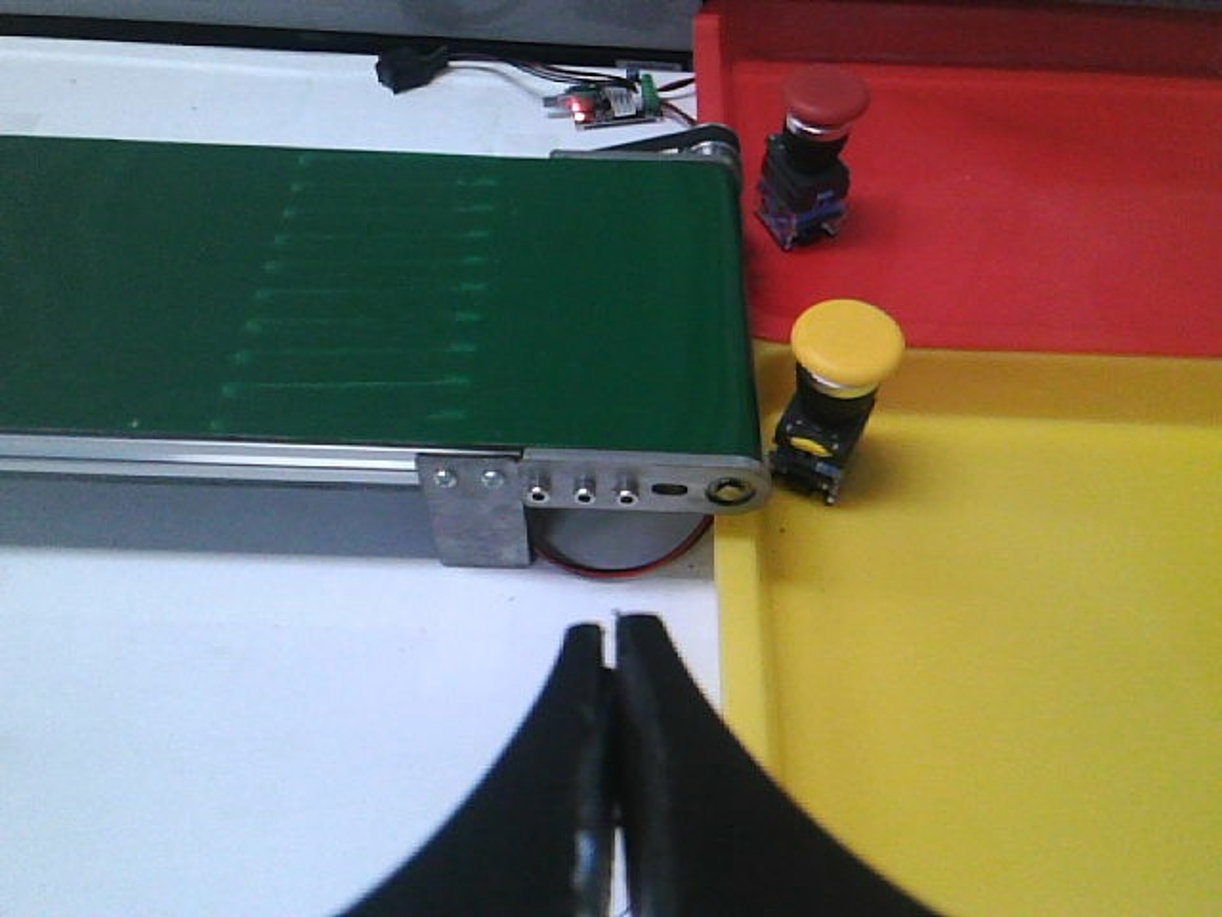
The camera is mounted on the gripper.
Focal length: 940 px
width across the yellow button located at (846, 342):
4 centimeters
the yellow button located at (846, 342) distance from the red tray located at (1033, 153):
26 centimeters
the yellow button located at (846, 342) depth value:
32 centimeters
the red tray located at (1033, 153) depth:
50 centimeters
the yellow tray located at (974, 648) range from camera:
33 centimeters
